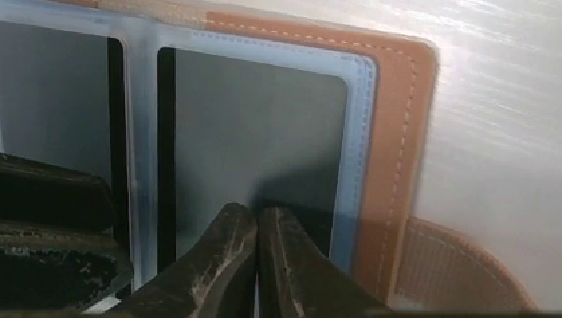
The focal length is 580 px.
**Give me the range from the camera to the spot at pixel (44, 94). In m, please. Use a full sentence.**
Looking through the camera, the spot at pixel (44, 94) is about 0.193 m away.

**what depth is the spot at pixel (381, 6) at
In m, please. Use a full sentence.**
From the viewpoint of this photo, the spot at pixel (381, 6) is 0.130 m away.

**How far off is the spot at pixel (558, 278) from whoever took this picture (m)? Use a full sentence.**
The z-distance from the camera to the spot at pixel (558, 278) is 0.127 m.

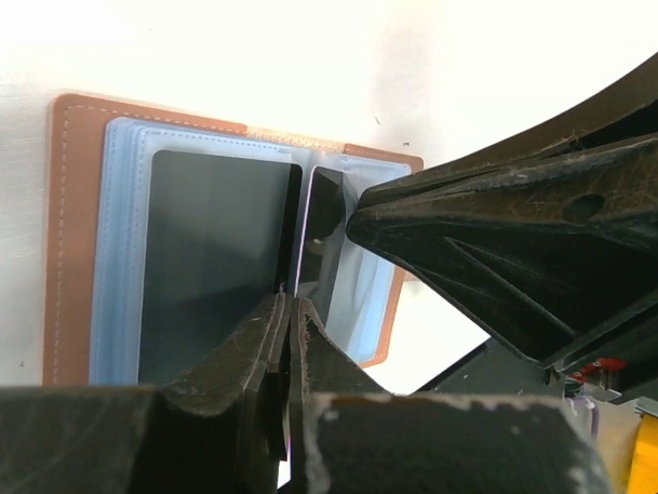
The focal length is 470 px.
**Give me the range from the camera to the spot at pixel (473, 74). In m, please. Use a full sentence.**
Looking through the camera, the spot at pixel (473, 74) is about 0.246 m away.

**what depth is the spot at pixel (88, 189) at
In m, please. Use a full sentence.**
From the viewpoint of this photo, the spot at pixel (88, 189) is 0.129 m away.

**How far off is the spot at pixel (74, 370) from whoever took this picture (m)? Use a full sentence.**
The z-distance from the camera to the spot at pixel (74, 370) is 0.136 m.

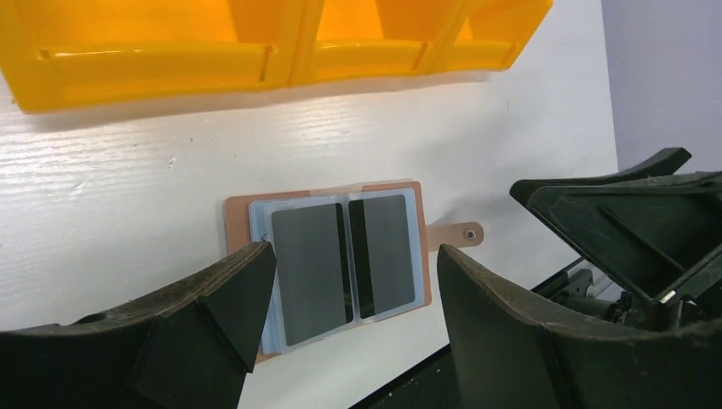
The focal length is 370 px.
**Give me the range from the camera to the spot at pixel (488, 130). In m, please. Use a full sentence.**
Looking through the camera, the spot at pixel (488, 130) is about 0.382 m away.

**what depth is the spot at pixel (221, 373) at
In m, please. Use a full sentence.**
From the viewpoint of this photo, the spot at pixel (221, 373) is 0.098 m away.

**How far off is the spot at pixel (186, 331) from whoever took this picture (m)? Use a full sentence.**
The z-distance from the camera to the spot at pixel (186, 331) is 0.079 m.

